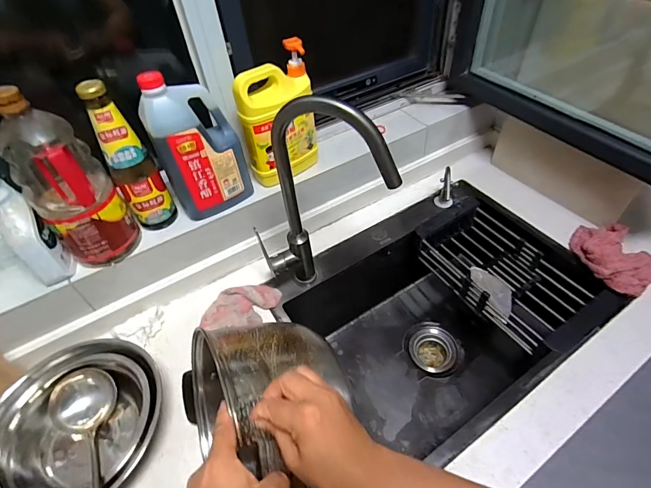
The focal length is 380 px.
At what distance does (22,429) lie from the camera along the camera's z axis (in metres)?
0.56

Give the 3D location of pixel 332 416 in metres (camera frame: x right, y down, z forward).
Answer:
(0.006, 0.144, 0.323)

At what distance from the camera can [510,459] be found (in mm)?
545

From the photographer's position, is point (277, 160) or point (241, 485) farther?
point (277, 160)

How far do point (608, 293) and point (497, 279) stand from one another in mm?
199

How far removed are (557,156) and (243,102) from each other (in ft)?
2.15

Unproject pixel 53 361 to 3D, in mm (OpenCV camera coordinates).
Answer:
(-398, 171, 575)

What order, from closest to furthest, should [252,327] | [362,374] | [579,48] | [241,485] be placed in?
[241,485]
[252,327]
[362,374]
[579,48]

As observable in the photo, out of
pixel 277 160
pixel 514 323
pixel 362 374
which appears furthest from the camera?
pixel 362 374

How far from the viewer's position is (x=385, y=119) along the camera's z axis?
0.94m

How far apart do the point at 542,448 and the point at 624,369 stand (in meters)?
0.21

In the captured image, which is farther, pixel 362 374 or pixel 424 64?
pixel 424 64

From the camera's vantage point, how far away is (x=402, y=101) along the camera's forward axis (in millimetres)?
943

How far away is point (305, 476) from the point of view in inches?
12.41

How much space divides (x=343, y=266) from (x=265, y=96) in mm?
367

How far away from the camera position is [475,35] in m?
0.84

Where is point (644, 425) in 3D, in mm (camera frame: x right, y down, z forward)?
(1011, 571, 1200)

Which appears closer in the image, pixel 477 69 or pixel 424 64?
pixel 477 69

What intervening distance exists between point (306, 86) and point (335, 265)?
0.36 metres

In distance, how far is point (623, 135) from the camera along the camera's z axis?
24.87 inches

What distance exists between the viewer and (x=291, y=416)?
321 millimetres

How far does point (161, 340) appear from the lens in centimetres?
70.2

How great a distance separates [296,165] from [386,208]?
26.0cm
